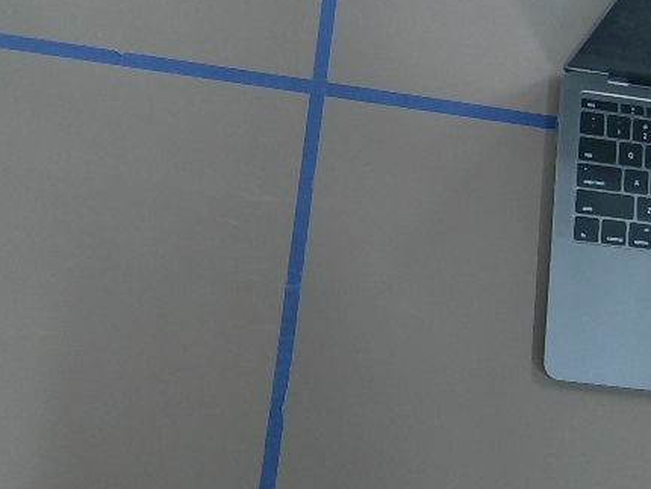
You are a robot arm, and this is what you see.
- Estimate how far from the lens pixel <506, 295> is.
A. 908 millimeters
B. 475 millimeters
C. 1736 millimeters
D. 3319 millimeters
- B
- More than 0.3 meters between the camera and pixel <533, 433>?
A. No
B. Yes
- B
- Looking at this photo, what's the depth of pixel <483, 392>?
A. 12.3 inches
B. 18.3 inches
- B
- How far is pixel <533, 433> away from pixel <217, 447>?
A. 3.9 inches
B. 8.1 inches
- B
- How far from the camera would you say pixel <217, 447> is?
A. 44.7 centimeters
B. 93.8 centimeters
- A
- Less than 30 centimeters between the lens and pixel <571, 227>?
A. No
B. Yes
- A
